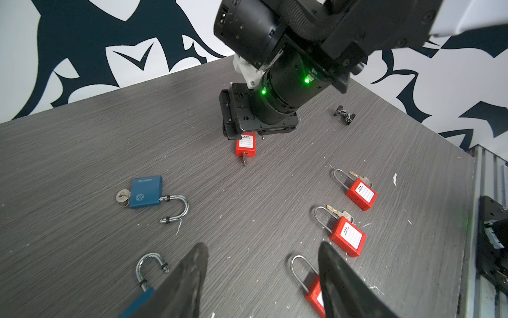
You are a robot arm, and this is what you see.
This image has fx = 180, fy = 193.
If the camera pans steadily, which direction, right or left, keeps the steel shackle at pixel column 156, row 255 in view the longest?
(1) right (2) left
2
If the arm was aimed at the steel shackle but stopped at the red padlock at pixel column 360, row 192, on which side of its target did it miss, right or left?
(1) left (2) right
2
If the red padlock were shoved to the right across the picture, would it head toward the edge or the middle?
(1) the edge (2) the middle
1
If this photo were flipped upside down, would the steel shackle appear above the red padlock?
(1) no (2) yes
2
